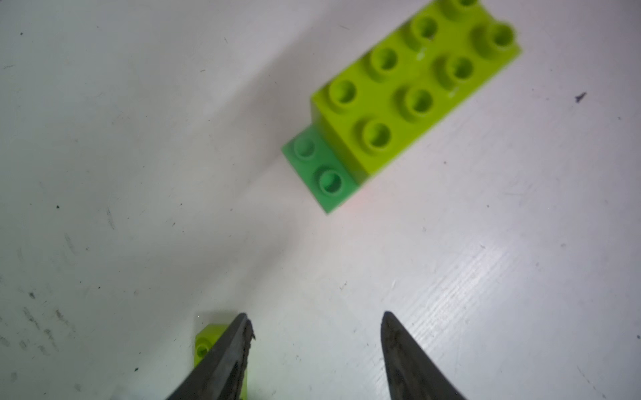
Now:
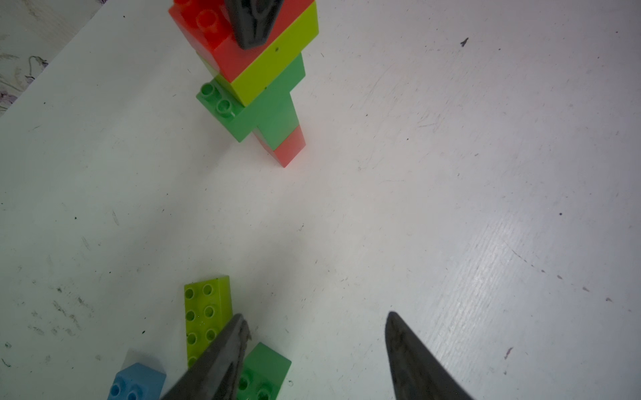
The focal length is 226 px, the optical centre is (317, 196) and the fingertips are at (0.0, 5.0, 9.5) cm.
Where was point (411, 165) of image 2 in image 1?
[485, 239]
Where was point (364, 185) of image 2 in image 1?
[426, 251]
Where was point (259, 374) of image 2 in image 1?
out of view
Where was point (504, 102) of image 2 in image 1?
[609, 188]
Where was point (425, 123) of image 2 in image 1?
[512, 190]
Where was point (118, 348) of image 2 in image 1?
[104, 381]
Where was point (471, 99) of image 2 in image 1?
[572, 173]
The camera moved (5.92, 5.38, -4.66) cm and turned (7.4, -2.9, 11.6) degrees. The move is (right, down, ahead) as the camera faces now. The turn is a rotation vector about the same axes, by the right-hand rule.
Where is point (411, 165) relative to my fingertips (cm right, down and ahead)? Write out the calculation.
Match in image 1: (485, 239)
Lens distortion: small
With the camera's turn undone = (485, 239) rotated by (-7.4, 2.9, -11.6) degrees = (517, 234)
Parallax in x = 517 − 411 = 106 px
Pixels from centre = 517 − 317 = 200 px
Depth = (focal length × move right − pixels from centre × move ahead) ÷ parallax = (226 × 5.92 − 200 × (-4.66)) ÷ 106 = (1337.92 − (-932)) ÷ 106 = 2269.92 ÷ 106 = 21.4 cm
Right of the camera = (x − centre x) × depth ÷ focal length = (411 − 317) × 21.4 ÷ 226 = 8.9 cm
Down from the camera = (y − centre y) × depth ÷ focal length = (165 − 196) × 21.4 ÷ 226 = -2.9 cm
Offset = (right, down, depth) − fingertips = (8.9, -2.9, 21.4) − (0.0, 5.0, 9.5) = (8.9, -7.9, 11.9) cm
Between the fingers? no
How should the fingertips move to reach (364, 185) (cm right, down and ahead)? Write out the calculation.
Match in image 1: (426, 251)
Lens distortion: small
With the camera's turn undone = (426, 251) rotated by (-7.4, 2.9, -11.6) degrees = (457, 259)
Parallax in x = 457 − 364 = 93 px
Pixels from centre = 457 − 317 = 140 px
Depth = (focal length × move right − pixels from centre × move ahead) ÷ parallax = (226 × 5.92 − 140 × (-4.66)) ÷ 93 = (1337.92 − (-652.4)) ÷ 93 = 1990.32 ÷ 93 = 21.4 cm
Right of the camera = (x − centre x) × depth ÷ focal length = (364 − 317) × 21.4 ÷ 226 = 4.5 cm
Down from the camera = (y − centre y) × depth ÷ focal length = (185 − 196) × 21.4 ÷ 226 = -1.0 cm
Offset = (right, down, depth) − fingertips = (4.5, -1.0, 21.4) − (0.0, 5.0, 9.5) = (4.5, -6.0, 11.9) cm
Between the fingers? no
